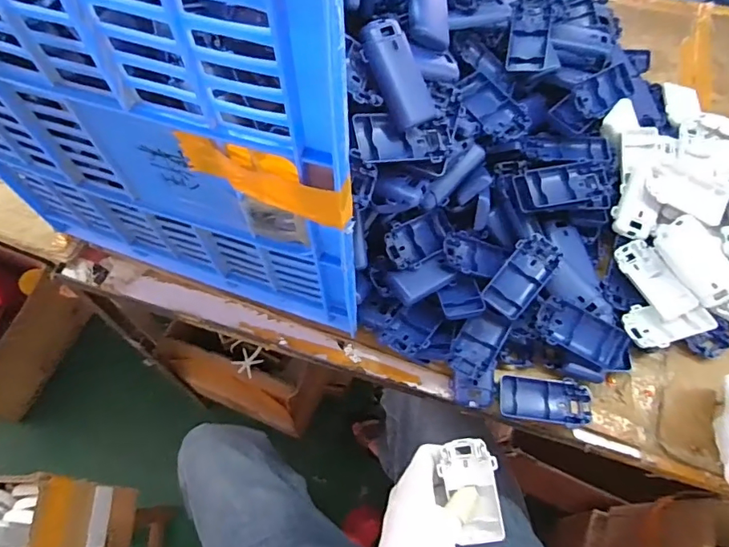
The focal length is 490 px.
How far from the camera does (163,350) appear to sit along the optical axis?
89.9 centimetres

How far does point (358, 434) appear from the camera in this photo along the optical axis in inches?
43.20

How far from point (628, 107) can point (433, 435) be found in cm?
48.5

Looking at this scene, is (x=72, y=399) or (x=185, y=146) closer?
(x=185, y=146)

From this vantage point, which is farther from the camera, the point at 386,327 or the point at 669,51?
the point at 669,51

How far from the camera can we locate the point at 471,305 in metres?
0.526

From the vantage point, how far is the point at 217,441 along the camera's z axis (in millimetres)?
685

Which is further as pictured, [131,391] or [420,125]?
[131,391]

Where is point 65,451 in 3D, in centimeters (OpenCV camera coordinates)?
(-70.7, 42.0, 113.7)

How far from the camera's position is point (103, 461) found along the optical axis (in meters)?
1.156

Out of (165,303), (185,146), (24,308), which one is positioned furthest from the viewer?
(24,308)

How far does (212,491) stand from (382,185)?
1.551 feet

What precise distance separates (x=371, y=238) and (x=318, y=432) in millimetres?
738

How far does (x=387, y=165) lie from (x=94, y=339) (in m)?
1.050

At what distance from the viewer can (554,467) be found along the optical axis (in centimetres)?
88.6

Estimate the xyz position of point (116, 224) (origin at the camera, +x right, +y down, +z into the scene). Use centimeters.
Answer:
(-27.1, -5.4, 53.0)

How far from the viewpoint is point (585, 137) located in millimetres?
603

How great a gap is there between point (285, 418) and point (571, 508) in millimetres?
580

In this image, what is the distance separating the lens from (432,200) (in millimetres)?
533

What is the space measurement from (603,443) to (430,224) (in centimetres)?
29.6

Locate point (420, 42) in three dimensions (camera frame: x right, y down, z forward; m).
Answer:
(0.052, -0.218, 0.468)

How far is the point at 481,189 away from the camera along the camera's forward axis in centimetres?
53.1

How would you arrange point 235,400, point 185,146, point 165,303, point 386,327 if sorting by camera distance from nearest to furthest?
point 185,146
point 386,327
point 165,303
point 235,400
